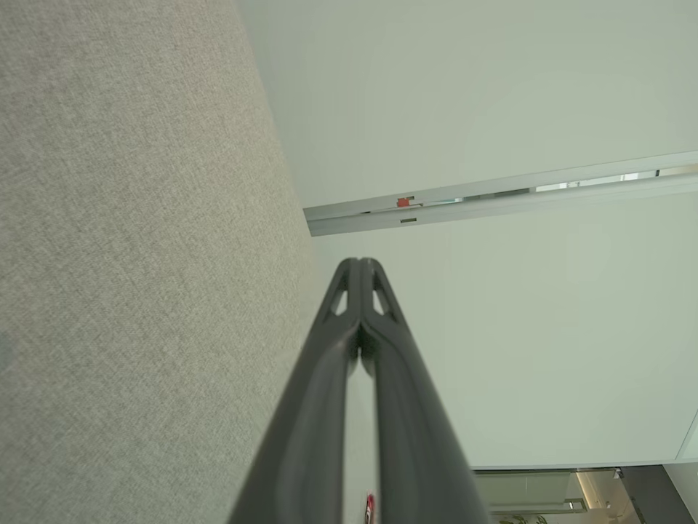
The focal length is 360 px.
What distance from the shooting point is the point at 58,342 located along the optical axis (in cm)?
14.2

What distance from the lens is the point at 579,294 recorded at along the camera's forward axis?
32.60 inches

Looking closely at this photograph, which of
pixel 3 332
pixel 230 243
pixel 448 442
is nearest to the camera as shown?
pixel 448 442

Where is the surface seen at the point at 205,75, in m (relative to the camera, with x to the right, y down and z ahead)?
(-0.108, -0.141, 0.260)

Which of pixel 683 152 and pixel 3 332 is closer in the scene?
pixel 3 332

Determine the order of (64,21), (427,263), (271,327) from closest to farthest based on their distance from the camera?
(64,21) → (271,327) → (427,263)

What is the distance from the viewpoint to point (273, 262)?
0.331 metres

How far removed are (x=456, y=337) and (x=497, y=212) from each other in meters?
0.360

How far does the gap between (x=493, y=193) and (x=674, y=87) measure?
344 millimetres

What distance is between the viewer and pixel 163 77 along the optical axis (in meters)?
0.213

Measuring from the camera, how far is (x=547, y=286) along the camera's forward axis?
32.64 inches

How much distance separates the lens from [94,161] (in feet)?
0.534

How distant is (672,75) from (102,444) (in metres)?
0.881

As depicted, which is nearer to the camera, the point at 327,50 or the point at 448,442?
the point at 448,442

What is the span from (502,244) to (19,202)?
2.641 feet

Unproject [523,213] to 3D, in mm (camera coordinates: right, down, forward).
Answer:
(369, -103, 743)

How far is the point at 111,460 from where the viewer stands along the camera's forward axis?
16.1 cm

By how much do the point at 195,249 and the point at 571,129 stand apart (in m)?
0.700

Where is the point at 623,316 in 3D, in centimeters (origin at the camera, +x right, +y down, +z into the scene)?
(66.3, 13.3, 84.5)

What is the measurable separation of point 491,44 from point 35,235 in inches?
26.93

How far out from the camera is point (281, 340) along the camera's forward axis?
0.330m

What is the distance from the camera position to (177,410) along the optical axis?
0.200 m
